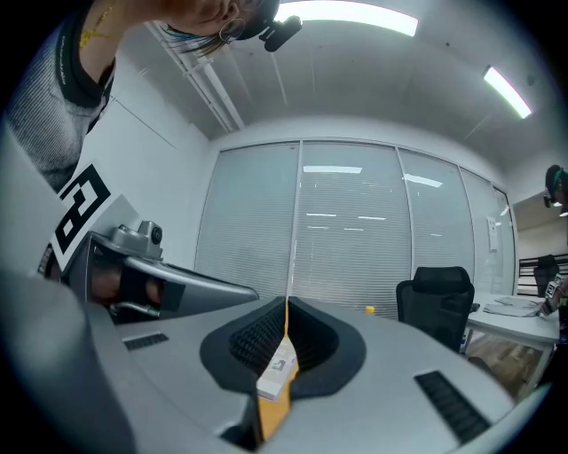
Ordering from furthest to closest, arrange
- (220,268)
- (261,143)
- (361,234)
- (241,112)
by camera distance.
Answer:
(241,112), (261,143), (220,268), (361,234)

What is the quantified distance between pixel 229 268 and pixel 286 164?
1.238 metres

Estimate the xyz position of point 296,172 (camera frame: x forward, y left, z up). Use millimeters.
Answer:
(1324, -104, 558)

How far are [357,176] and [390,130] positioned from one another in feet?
3.200

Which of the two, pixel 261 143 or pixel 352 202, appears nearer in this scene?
pixel 352 202

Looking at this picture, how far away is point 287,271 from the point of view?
114.9 cm

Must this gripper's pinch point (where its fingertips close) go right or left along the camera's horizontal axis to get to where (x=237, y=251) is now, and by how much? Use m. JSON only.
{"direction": "left", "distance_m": 0.484}

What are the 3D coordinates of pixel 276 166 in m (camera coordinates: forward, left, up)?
(1.386, 0.113, 0.658)

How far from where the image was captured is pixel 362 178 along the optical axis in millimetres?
1184

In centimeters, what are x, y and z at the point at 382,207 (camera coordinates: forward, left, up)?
(109.1, -90.5, 18.0)

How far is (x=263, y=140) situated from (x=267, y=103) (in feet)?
3.071

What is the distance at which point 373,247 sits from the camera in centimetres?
104.3

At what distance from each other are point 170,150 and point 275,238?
61.81 inches

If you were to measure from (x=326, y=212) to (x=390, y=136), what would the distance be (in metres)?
1.346

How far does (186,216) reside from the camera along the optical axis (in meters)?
1.393

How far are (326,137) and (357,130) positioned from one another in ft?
1.431

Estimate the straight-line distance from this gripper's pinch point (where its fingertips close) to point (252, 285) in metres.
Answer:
1.215

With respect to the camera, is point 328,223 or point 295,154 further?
point 295,154

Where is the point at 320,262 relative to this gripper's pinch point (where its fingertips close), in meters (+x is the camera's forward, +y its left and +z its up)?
(1.006, -0.301, -0.258)

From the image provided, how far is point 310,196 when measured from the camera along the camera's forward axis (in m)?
1.247

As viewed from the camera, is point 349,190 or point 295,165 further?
point 295,165

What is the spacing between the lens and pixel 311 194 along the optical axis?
1.248 m

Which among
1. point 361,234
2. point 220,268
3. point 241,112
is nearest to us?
point 361,234

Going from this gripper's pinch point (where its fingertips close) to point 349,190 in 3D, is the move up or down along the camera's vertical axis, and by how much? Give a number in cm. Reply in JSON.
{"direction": "up", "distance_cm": 39.8}

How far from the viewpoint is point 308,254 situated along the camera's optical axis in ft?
3.771

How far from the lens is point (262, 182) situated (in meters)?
1.377

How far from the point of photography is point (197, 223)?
4.603 feet
